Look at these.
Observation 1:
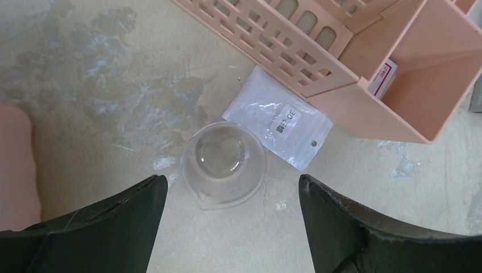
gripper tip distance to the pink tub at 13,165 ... 6in
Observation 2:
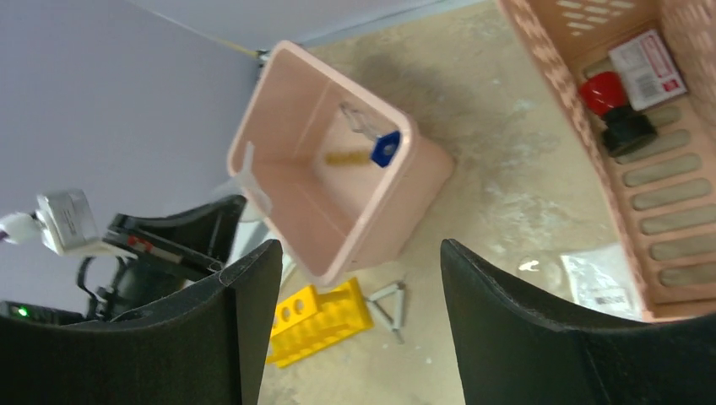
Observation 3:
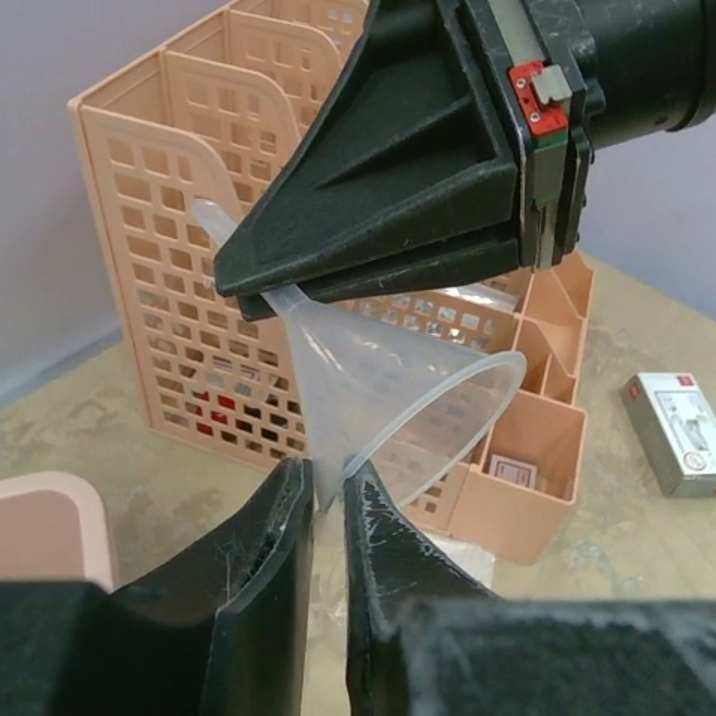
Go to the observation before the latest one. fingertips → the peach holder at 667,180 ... 13in
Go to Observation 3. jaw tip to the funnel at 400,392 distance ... 1in
